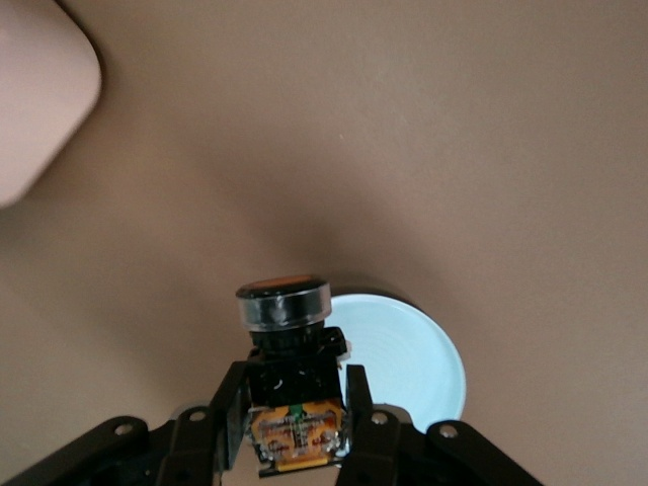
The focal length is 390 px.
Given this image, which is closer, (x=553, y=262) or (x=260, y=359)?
(x=260, y=359)

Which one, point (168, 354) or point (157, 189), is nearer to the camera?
point (157, 189)

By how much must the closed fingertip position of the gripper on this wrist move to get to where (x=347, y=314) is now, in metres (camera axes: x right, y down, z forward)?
(0.030, 0.005, 0.198)

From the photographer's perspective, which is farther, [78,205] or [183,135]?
[78,205]

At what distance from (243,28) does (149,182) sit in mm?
160

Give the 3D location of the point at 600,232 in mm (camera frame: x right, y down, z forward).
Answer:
(232, -10, 328)

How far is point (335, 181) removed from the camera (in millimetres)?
343

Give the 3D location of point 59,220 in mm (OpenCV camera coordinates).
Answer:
(-262, -24, 381)

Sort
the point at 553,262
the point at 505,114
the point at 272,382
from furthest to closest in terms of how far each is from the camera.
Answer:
the point at 553,262 → the point at 505,114 → the point at 272,382

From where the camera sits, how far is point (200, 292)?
38.1cm

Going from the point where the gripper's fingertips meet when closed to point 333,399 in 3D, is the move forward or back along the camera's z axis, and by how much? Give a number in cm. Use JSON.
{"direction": "back", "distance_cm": 2.3}

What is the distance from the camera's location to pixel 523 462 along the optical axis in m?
0.383

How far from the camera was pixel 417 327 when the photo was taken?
0.357m

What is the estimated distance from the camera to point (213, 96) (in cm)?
33.8

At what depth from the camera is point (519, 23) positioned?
300 millimetres

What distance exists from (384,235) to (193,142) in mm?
189

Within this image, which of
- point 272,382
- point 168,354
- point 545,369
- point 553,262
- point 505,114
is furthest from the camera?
point 168,354

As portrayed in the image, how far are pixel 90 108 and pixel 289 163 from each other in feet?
0.607

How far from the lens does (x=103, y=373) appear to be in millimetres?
415

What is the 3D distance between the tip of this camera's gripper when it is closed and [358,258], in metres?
0.202

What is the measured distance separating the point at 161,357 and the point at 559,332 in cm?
38.6

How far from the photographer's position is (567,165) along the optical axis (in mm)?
319

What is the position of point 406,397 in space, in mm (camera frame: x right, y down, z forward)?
(77, 147, 376)

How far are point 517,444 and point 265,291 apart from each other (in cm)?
36.4

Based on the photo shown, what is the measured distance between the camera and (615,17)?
0.293 m

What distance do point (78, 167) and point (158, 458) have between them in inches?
13.66

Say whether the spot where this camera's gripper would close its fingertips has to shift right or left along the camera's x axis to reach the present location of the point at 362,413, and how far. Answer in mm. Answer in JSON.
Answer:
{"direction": "right", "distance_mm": 22}
